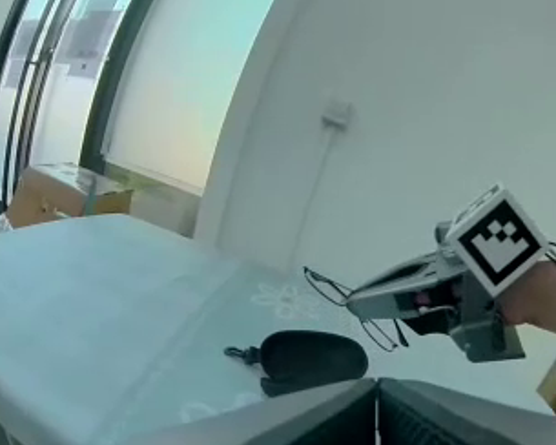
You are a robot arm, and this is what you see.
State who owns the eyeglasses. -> Can't tell from the photo.
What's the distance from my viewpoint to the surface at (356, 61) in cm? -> around 87.8 centimeters
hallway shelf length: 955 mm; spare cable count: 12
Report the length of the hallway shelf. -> The hallway shelf is 955 mm long.
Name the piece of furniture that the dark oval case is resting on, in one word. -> Table
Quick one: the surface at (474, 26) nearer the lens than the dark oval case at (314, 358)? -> no
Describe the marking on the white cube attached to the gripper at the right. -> It has a black square marker with a blocky white pixel pattern inside.
